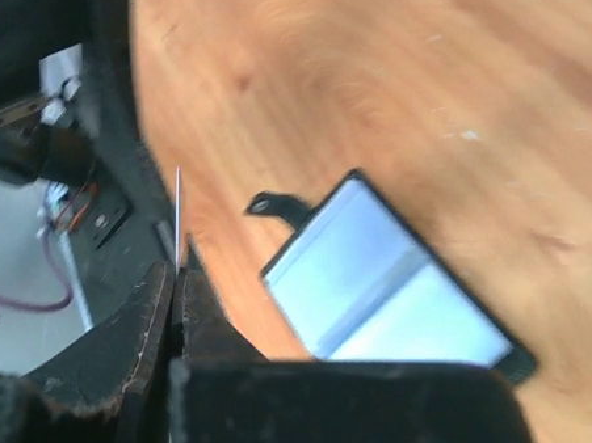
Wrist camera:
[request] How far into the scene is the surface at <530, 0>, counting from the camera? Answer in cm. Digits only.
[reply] 33.2
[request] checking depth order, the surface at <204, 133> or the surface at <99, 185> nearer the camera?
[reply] surface at <204, 133>
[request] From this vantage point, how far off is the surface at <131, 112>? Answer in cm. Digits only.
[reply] 24.9
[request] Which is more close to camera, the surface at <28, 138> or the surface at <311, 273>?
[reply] surface at <311, 273>
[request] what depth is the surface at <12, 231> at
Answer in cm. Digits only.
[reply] 68.3
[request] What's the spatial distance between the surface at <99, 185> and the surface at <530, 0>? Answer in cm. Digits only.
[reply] 41.3
